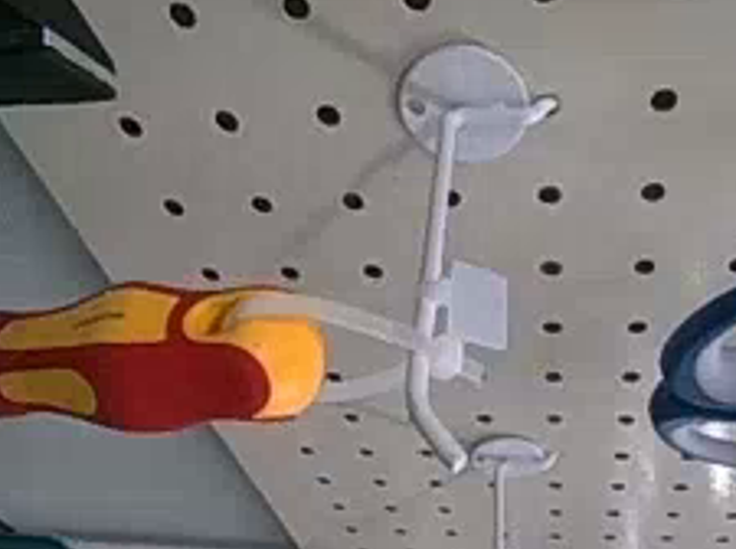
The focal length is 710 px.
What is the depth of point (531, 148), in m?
0.191
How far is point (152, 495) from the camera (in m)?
0.463
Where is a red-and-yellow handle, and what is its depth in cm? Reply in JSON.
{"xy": [139, 361], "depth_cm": 13.3}
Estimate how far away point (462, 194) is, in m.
0.205
